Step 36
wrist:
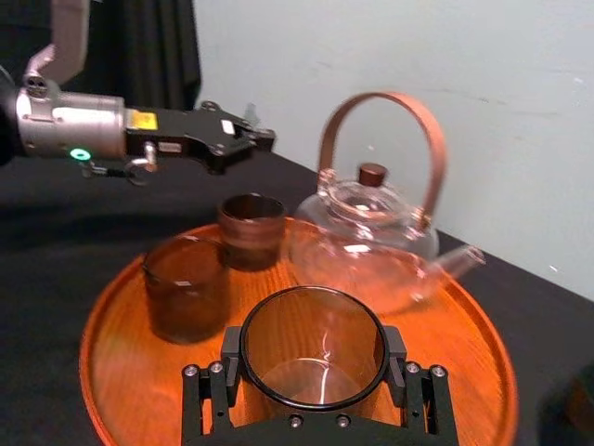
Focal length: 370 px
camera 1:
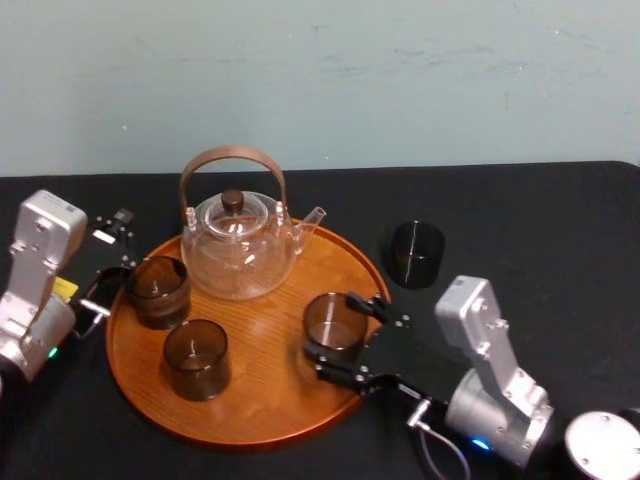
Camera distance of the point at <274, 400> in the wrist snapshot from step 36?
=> approximately 15.4 centimetres
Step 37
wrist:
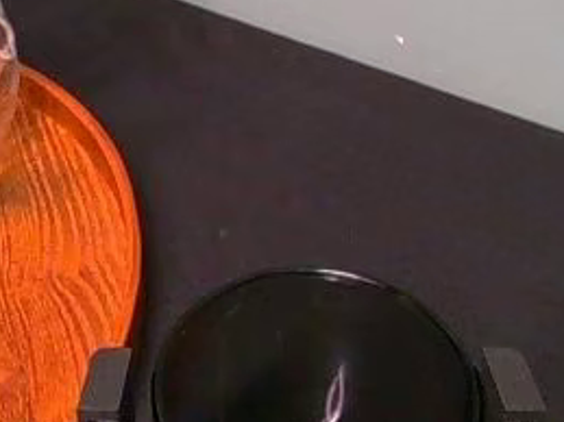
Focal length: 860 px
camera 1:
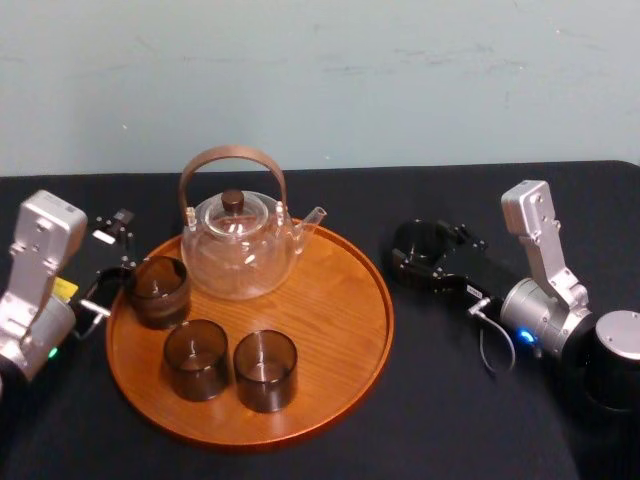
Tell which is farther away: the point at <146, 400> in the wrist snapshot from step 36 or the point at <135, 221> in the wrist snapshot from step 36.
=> the point at <135, 221> in the wrist snapshot from step 36
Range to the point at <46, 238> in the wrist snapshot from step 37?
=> approximately 29.6 centimetres
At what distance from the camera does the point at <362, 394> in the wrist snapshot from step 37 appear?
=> approximately 20.9 centimetres
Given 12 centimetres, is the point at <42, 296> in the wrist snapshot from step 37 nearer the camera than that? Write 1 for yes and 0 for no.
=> 0
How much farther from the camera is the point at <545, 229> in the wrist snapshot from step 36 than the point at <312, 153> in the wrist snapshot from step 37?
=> 7.6 centimetres
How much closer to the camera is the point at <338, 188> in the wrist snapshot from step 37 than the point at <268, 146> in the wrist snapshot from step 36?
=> 6.2 centimetres
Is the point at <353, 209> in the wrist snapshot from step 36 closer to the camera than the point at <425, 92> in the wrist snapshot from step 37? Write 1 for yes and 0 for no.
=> 1
